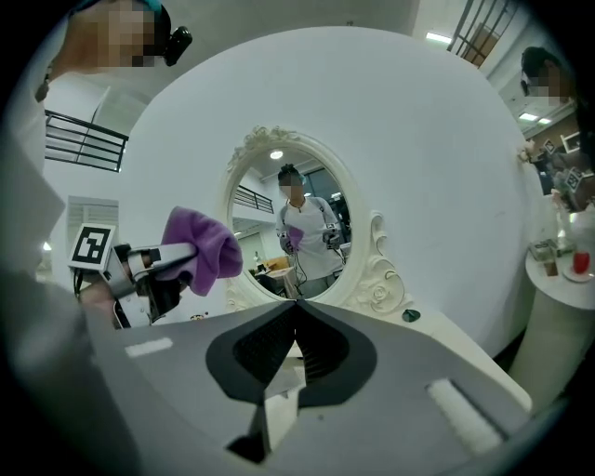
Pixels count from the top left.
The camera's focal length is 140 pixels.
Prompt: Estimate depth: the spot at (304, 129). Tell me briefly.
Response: Maybe 42.8 cm.

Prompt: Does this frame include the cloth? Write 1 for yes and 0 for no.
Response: 1

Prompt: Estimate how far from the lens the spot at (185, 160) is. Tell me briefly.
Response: 56.6 cm, roughly.

